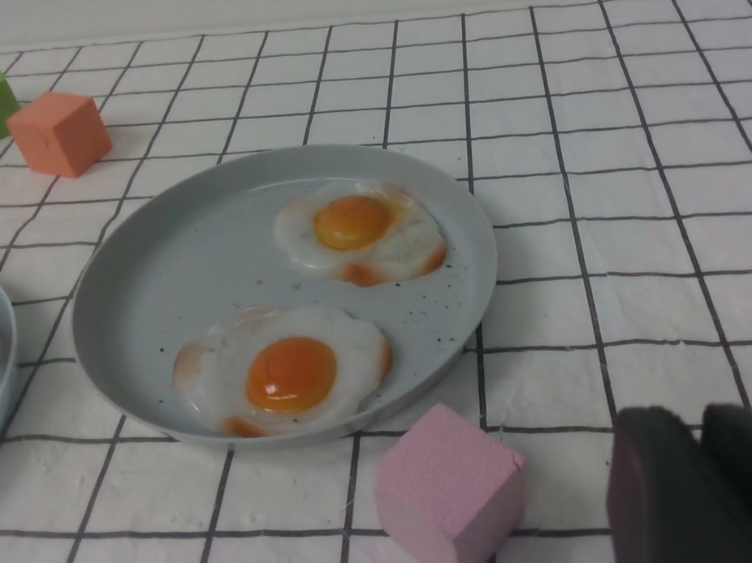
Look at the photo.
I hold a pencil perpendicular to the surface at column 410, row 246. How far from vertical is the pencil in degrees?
5
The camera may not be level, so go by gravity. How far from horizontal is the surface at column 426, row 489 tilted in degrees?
4
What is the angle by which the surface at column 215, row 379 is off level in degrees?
5
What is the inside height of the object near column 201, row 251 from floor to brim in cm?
1.6
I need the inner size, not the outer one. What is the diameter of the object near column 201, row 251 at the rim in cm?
17.9
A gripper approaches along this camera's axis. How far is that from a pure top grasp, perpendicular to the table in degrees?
47
